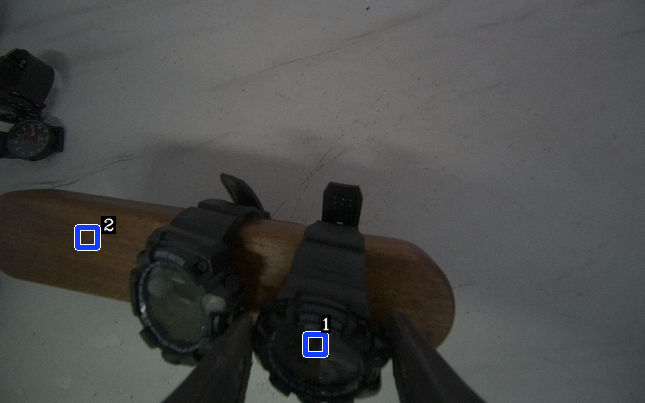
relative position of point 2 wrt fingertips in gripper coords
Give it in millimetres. 124 mm left, 16 mm up, 35 mm forward
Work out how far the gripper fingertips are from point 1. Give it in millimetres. 12 mm
